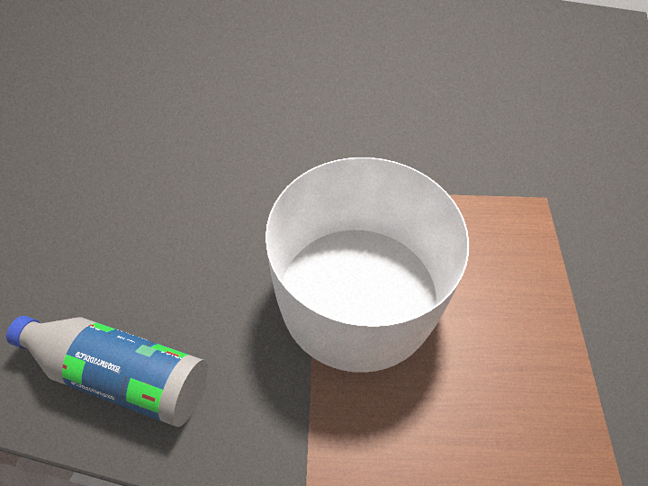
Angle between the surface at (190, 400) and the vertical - 0°
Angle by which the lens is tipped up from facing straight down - 33°
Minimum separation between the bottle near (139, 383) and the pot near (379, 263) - 86 millimeters
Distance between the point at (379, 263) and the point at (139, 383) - 281 millimeters
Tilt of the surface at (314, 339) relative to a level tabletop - 88°
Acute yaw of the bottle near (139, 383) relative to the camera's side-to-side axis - 19°
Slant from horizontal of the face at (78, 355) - 18°
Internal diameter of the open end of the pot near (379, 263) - 181 millimeters
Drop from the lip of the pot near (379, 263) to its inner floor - 120 millimeters
